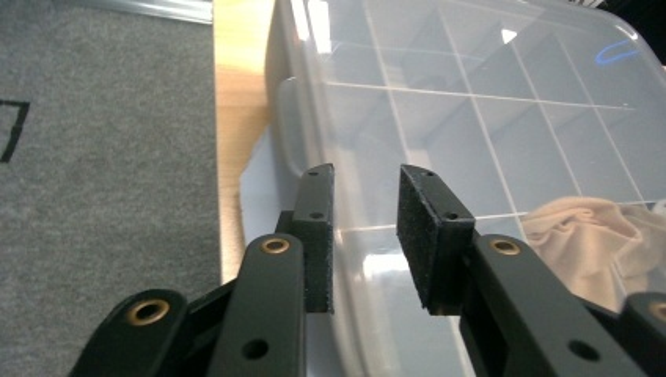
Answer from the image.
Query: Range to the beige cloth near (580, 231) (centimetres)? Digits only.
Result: 19.1
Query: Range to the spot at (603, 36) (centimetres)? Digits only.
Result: 28.0
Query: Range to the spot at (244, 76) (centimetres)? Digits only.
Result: 25.6
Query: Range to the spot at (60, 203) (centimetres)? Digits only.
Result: 76.2
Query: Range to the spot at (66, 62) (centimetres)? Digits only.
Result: 89.4
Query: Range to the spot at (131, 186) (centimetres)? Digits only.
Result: 82.3
